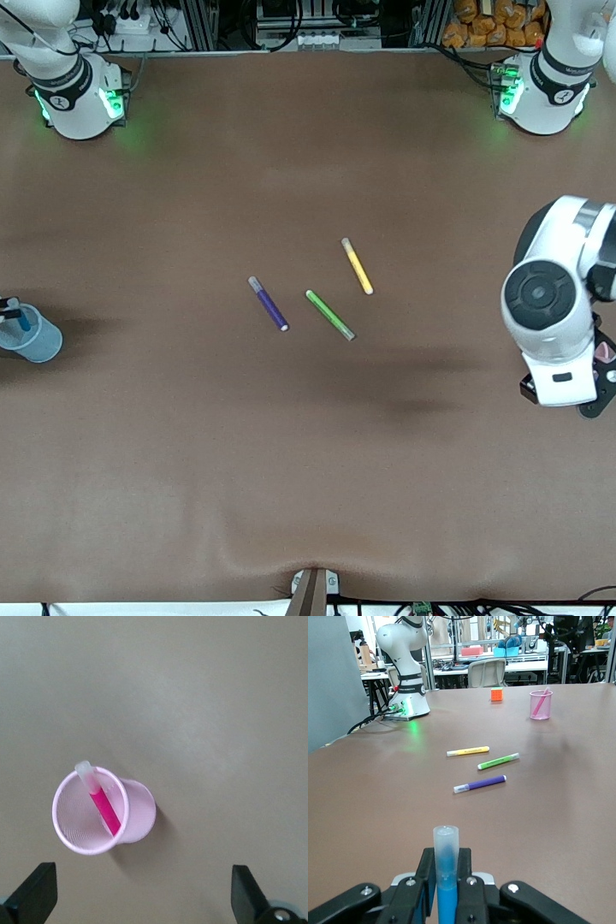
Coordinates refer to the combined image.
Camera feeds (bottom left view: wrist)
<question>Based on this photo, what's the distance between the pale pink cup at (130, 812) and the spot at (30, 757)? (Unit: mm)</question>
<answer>239 millimetres</answer>
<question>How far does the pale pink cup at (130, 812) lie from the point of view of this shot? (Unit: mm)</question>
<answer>293 millimetres</answer>
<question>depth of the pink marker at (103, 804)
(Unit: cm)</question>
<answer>32.9 centimetres</answer>
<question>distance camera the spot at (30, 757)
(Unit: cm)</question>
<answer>45.6 centimetres</answer>
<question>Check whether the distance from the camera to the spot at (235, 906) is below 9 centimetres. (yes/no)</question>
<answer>No</answer>
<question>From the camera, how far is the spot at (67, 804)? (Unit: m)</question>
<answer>0.335 metres</answer>
